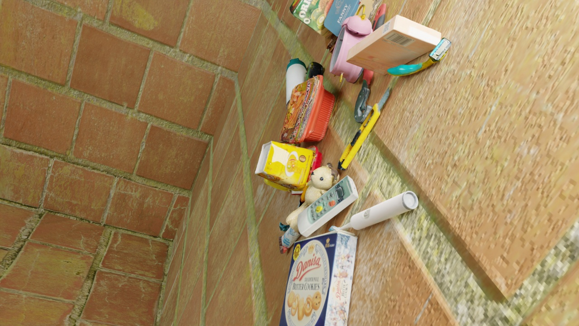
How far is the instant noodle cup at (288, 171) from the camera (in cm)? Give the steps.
Edges: (261, 148), (320, 166)
True size across the view ~ 14.3 cm
Apparent size = sqrt((320 - 261)**2 + (166 - 148)**2) = 62 px
Focal length ~ 420 px
Distance from the camera = focal length * true size / apparent size = 420 * 14.3 / 62 = 96.9 cm
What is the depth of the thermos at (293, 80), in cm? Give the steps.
Edges: (297, 58), (286, 105)
True size across the view ~ 14.2 cm
Apparent size = sqrt((297 - 286)**2 + (105 - 58)**2) = 48 px
Distance from the camera = focal length * true size / apparent size = 420 * 14.2 / 48 = 124.2 cm
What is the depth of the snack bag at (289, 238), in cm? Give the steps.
Edges: (297, 232), (280, 253)
True size across the view ~ 6.1 cm
Apparent size = sqrt((297 - 280)**2 + (253 - 232)**2) = 27 px
Distance from the camera = focal length * true size / apparent size = 420 * 6.1 / 27 = 94.9 cm
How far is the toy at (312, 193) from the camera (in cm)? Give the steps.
Edges: (332, 167), (287, 224)
True size across the view ~ 14.8 cm
Apparent size = sqrt((332 - 287)**2 + (224 - 167)**2) = 73 px
Distance from the camera = focal length * true size / apparent size = 420 * 14.8 / 73 = 85.2 cm
